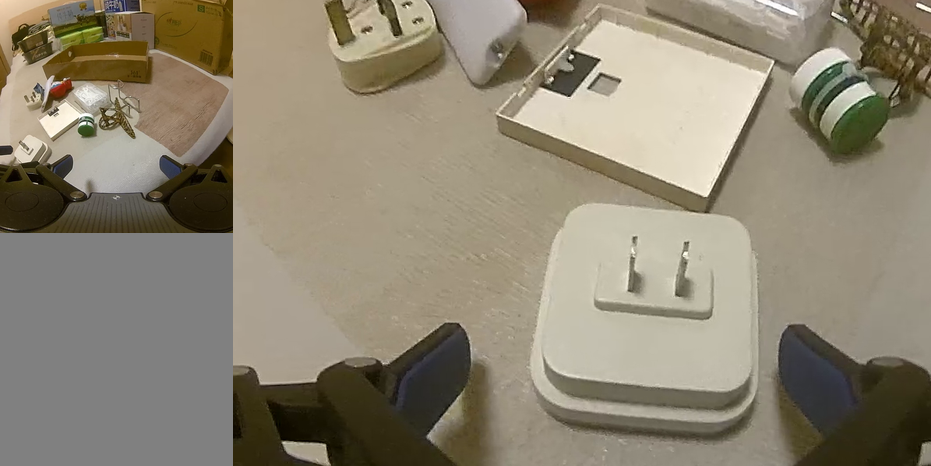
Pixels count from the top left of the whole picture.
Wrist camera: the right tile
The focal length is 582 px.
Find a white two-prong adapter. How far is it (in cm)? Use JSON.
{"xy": [647, 316], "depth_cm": 15.0}
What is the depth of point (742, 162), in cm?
22.2
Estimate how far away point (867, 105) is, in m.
0.209
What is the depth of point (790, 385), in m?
0.136
